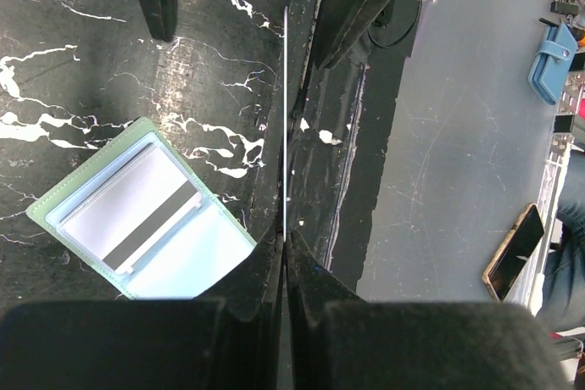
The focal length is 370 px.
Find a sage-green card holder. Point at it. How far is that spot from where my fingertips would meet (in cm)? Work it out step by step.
Where the fingertips would meet: pixel (283, 233), depth ≈ 14.9 cm
Sage-green card holder: pixel (132, 211), depth ≈ 27.2 cm
Ahead = object depth − fingertip depth = 27.2 − 14.9 = 12.3 cm
Right of the fingertips ≈ -11.4 cm
Down from the fingertips ≈ -0.2 cm
Straight-line distance = √(ahead² + right² + down²) = √(12.3² + (-11.4)² + (-0.2)²) = 16.8 cm
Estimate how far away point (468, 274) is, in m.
0.542
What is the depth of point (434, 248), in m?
0.489
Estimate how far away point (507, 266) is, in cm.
58.1
